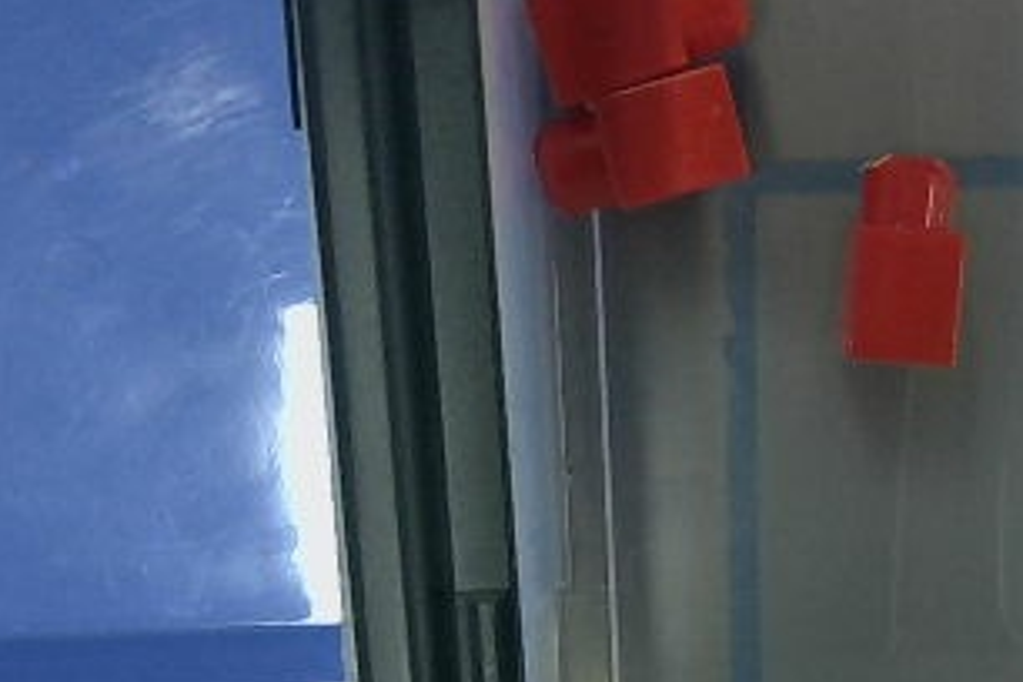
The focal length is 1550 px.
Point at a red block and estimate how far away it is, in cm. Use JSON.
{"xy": [900, 275], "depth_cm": 42.9}
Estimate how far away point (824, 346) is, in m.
0.473
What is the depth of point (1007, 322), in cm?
47.3
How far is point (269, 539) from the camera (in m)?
0.480
